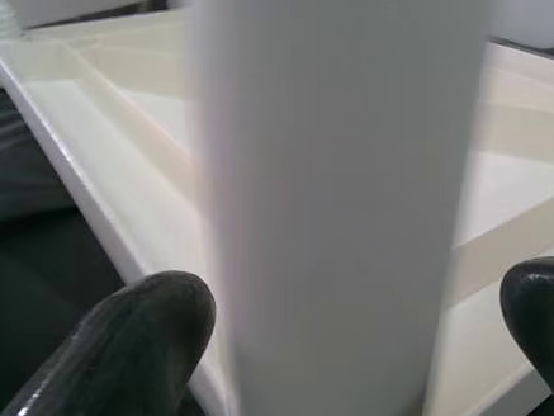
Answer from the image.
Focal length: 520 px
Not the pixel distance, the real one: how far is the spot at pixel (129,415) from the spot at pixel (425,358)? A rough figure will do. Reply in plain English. The distance from the spot at pixel (129,415) to the spot at pixel (425,358) is 5 cm.
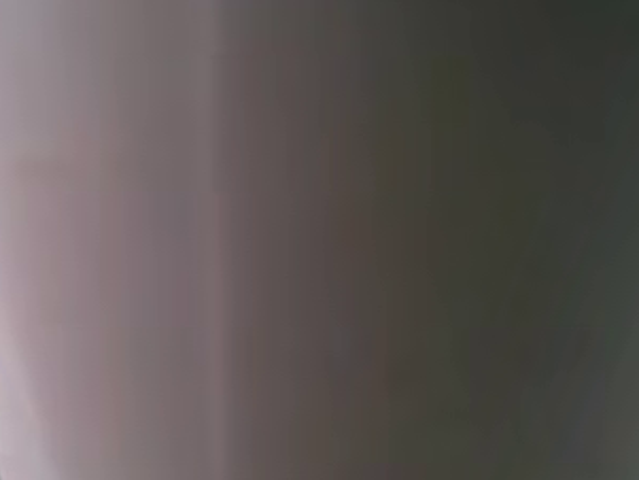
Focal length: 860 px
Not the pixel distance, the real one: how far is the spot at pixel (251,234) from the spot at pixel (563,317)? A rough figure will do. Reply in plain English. The distance from the spot at pixel (251,234) to the spot at pixel (563,317) is 2 cm.
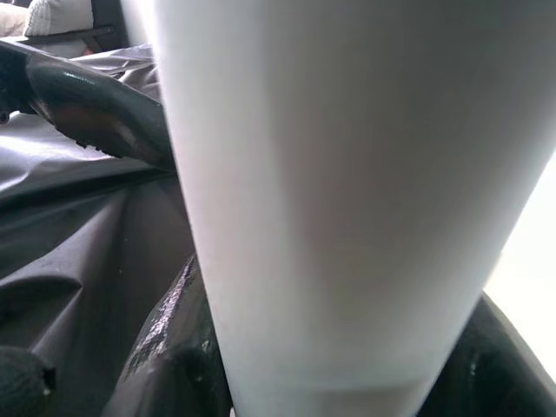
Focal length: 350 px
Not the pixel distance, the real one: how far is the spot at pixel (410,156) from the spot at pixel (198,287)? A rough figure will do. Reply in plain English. The distance from the spot at pixel (410,156) to the spot at pixel (198,287) is 4 cm.
